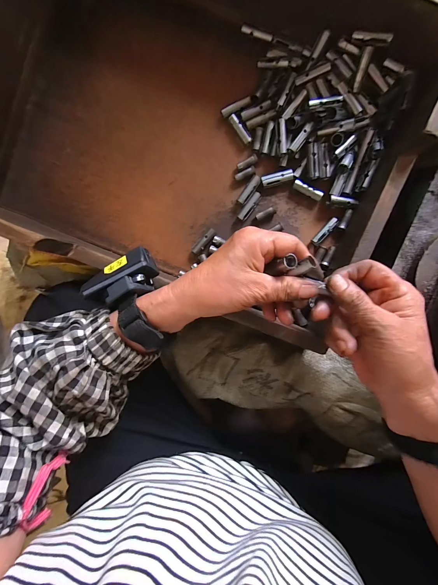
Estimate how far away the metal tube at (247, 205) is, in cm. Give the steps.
Edge pixels: (259, 192), (239, 220)
Actual size ≈ 4.2 cm
Size in pixels = √((259 - 239)² + (220 - 192)²) = 34 px
Focal length ≈ 260 px
Distance = focal length · actual size / size in pixels = 260 · 4.2 / 34 = 32.1 cm
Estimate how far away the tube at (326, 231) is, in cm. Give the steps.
Edge pixels: (338, 218), (313, 245)
Actual size ≈ 4.5 cm
Size in pixels = √((338 - 313)² + (245 - 218)²) = 37 px
Distance = focal length · actual size / size in pixels = 260 · 4.5 / 37 = 31.6 cm
